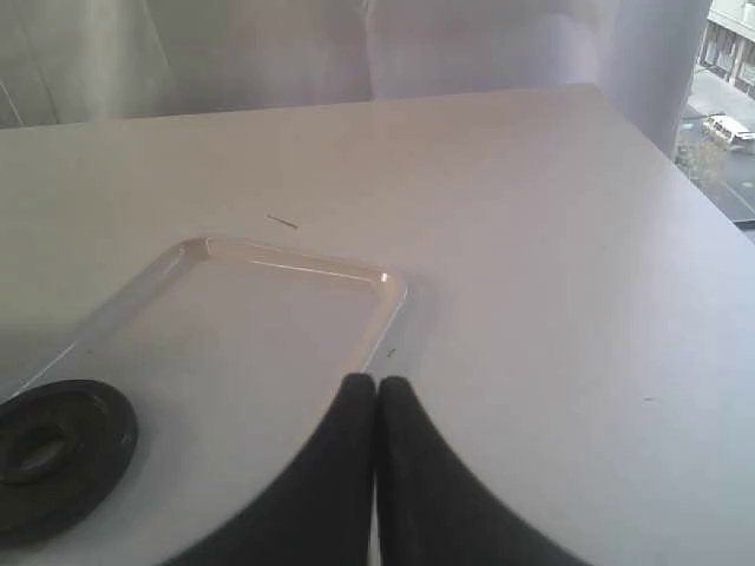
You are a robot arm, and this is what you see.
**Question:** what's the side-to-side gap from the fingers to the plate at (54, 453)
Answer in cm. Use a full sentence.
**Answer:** Measured left/right from the fingertips, the plate at (54, 453) sits 16.8 centimeters left.

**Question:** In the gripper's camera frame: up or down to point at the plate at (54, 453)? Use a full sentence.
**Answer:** In the camera picture, the vertical way to aim at the plate at (54, 453) is down.

